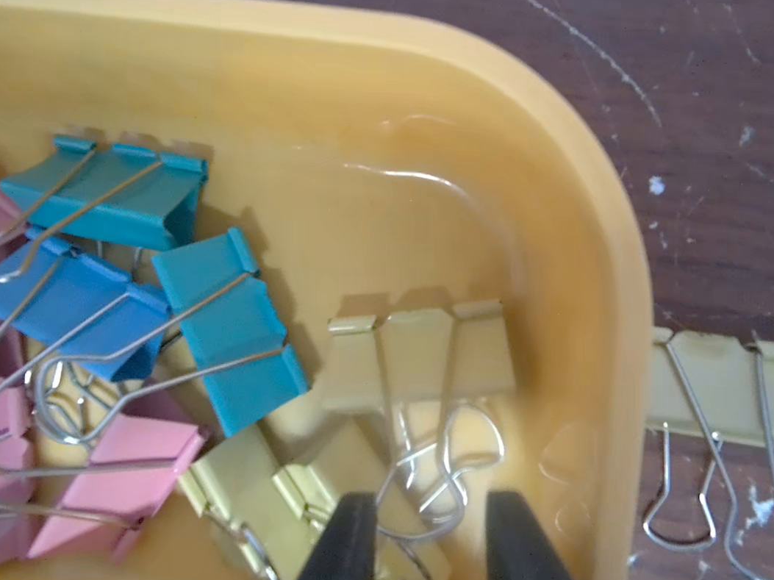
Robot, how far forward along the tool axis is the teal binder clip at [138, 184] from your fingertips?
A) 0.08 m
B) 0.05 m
A) 0.08 m
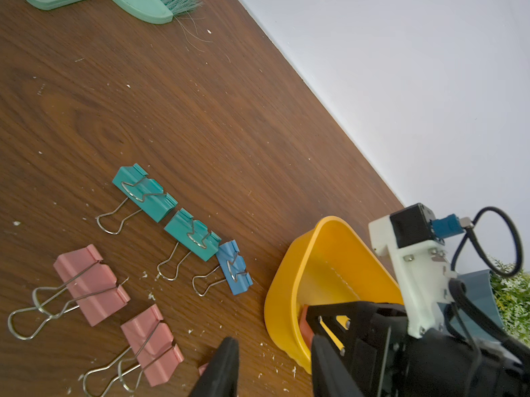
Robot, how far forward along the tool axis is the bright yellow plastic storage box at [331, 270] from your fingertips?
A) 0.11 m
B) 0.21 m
B) 0.21 m
